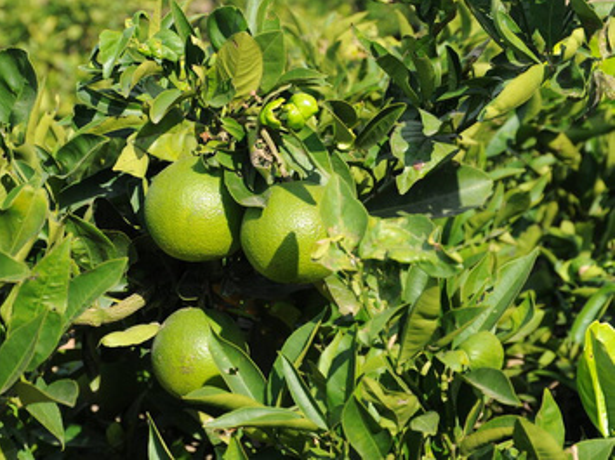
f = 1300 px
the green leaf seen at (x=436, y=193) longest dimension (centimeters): 9.9
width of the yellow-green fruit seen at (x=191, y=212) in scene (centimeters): 7.5
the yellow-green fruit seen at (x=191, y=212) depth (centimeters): 91.3
